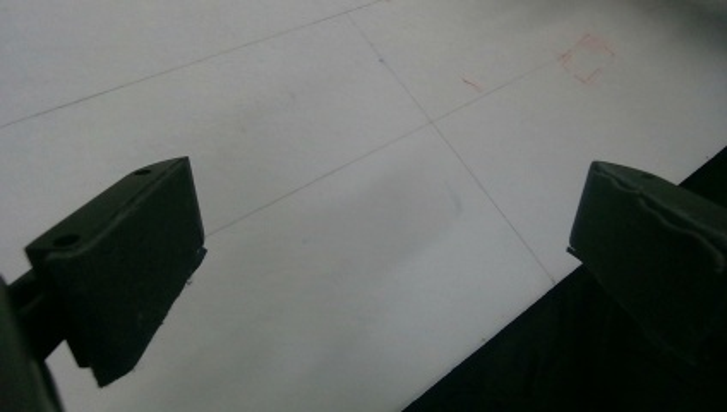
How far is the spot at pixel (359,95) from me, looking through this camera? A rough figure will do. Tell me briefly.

The range from the camera to the spot at pixel (359,95) is 21 cm.

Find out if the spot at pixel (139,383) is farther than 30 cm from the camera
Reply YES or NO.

NO

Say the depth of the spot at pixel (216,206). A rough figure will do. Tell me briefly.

From the viewpoint of this photo, the spot at pixel (216,206) is 17 cm away.

